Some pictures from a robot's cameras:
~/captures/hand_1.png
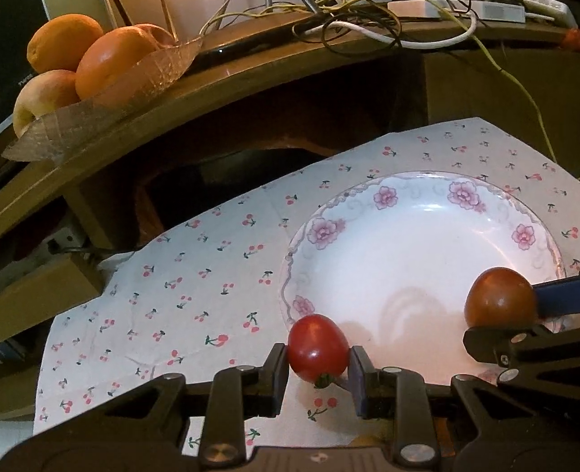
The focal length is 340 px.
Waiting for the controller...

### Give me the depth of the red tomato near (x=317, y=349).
135 mm

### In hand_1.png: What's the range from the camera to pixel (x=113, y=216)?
346 mm

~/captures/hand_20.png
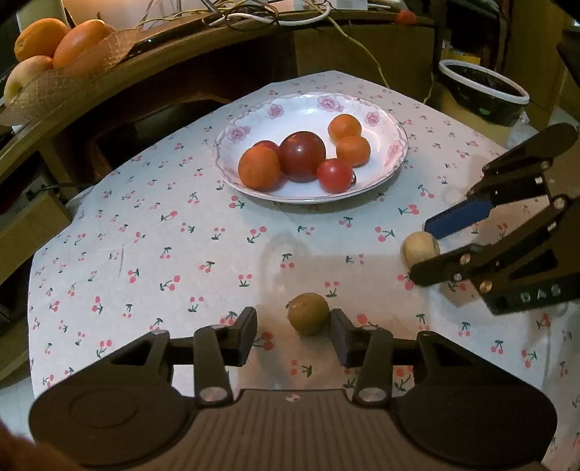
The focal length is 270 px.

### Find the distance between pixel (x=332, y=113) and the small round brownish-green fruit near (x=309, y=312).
235 mm

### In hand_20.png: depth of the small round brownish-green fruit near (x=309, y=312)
141 mm

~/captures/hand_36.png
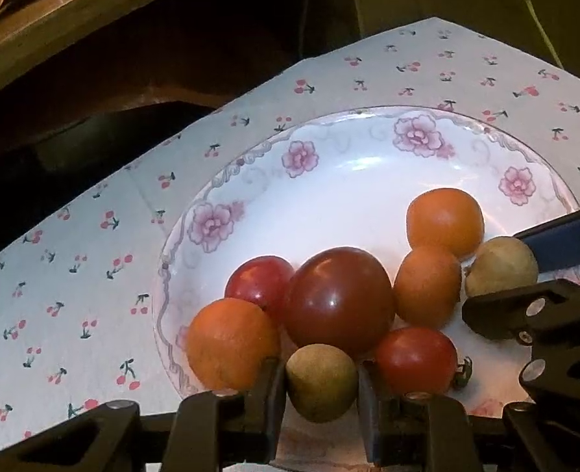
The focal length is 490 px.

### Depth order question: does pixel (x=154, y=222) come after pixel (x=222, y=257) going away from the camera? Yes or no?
Yes

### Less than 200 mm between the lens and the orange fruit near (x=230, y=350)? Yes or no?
Yes

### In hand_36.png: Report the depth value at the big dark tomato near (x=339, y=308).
160 mm

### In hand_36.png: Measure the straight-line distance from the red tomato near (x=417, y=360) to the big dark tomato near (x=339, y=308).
31 mm

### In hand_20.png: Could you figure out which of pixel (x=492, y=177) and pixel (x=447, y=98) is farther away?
Pixel (x=447, y=98)

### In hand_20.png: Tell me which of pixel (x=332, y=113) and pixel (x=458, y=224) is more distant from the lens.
Pixel (x=332, y=113)

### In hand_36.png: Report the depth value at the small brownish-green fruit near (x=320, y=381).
139 mm

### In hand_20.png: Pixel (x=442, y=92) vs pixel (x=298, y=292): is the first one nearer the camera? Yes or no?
No

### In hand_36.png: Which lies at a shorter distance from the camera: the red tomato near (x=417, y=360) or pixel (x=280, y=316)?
The red tomato near (x=417, y=360)

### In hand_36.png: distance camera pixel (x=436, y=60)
322 mm

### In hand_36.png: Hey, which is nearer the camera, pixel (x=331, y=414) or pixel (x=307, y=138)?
Pixel (x=331, y=414)

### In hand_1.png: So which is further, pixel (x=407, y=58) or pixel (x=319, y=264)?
Pixel (x=407, y=58)

